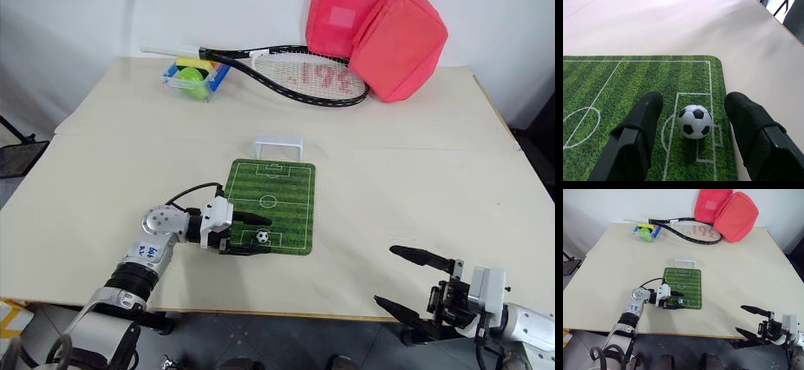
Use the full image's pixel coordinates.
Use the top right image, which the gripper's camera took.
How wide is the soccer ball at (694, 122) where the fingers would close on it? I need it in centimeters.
2 centimeters
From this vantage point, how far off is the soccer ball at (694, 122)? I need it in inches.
4 inches
